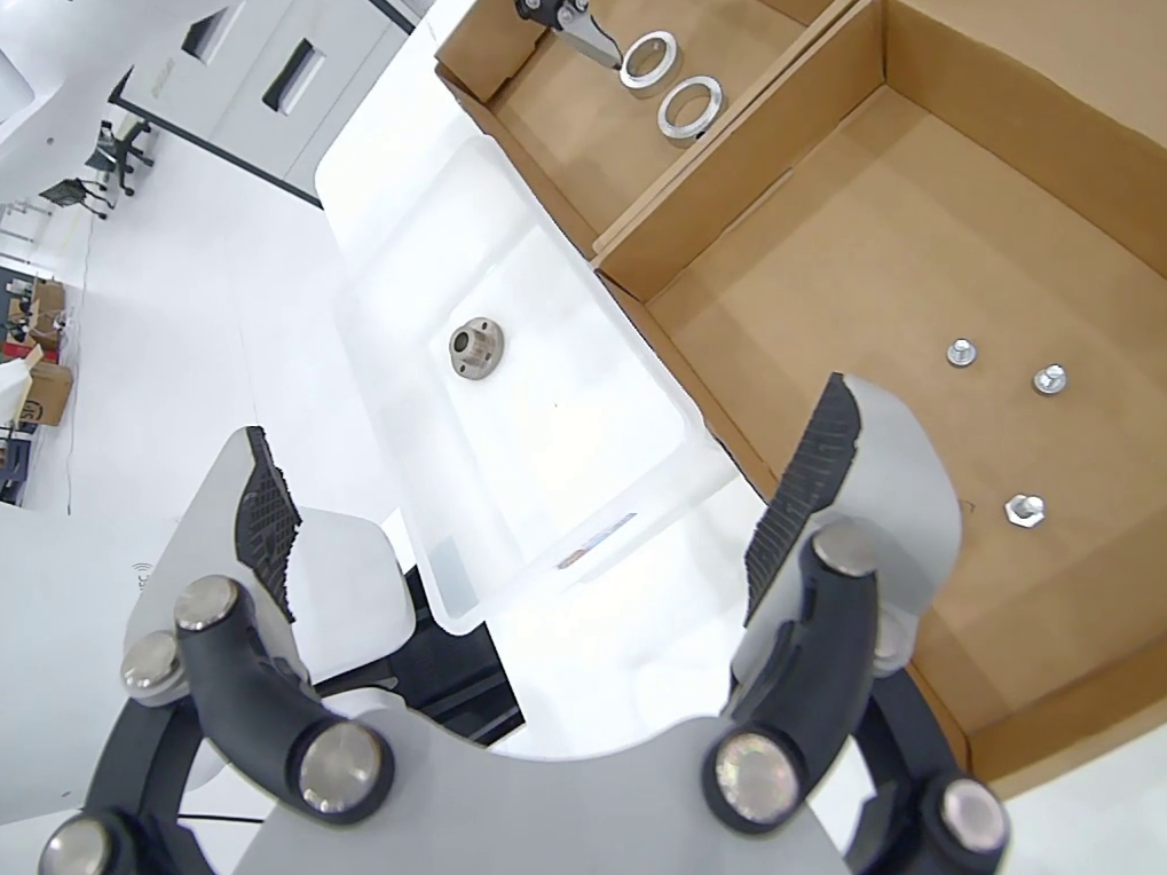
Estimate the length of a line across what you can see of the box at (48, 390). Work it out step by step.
Physical size ≈ 42.6 cm
Endpoints: (40, 424), (55, 364)
Apparent size = √((55 − 40)² + (424 − 364)²) = 62 px
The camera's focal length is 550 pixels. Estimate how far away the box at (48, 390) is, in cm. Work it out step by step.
Depth = focal length × physical size ÷ apparent size = 550 × 42.6 ÷ 62 = 377.9 cm
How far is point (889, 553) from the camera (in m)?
0.074
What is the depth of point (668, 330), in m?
0.381
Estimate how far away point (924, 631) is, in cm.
26.0
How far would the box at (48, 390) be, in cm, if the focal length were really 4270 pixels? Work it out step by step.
Depth = focal length × physical size ÷ apparent size = 4270 × 42.6 ÷ 62 = 2933.9 cm
